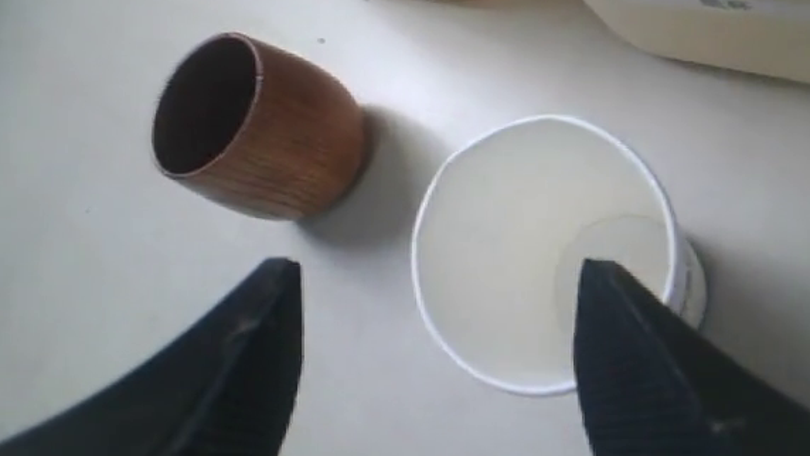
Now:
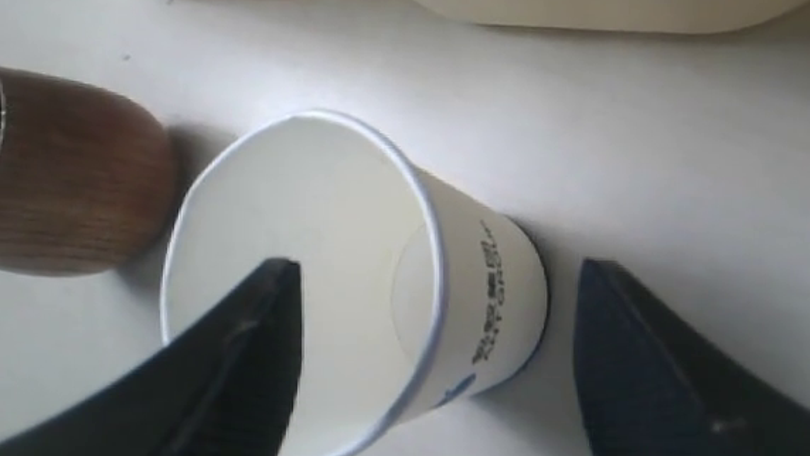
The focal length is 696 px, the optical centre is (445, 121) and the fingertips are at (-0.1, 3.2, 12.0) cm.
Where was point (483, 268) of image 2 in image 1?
[685, 266]
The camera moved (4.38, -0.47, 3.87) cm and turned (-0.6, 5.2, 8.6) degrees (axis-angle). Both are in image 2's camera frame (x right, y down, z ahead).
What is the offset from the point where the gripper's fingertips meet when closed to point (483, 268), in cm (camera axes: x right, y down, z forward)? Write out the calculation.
In image 1: (685, 266)
Lens distortion: small
With the camera's turn undone = (685, 266) rotated by (0.6, -5.2, -8.6) degrees = (634, 223)
Disparity in x = 634 - 483 = 151 px
Pixels from centre = 634 - 445 = 189 px
Depth = (focal length * move right - pixels from centre * move ahead) / disparity = (696 * 4.38 - 189 * 3.87) / 151 = (3048.48 - 731.43) / 151 = 2317.05 / 151 = 15.3 cm
Right of the camera = (x - centre x) * depth / focal length = (483 - 445) * 15.3 / 696 = 0.8 cm
Down from the camera = (y - centre y) * depth / focal length = (268 - 121) * 15.3 / 696 = 3.2 cm
Offset = (right, down, depth) - fingertips = (0.8, 3.2, 15.3) - (-0.1, 3.2, 12.0) = (0.9, 0.0, 3.3) cm
Is that point where the fingertips would close? no
